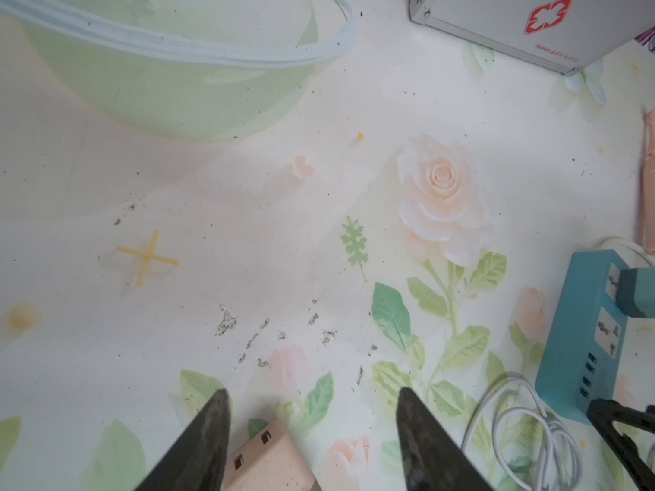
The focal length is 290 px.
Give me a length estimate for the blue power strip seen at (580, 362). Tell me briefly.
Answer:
Measured along its longest side, the blue power strip seen at (580, 362) is about 16.5 centimetres.
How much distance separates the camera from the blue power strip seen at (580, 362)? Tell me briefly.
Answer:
The blue power strip seen at (580, 362) appears at a camera distance of 25.7 centimetres.
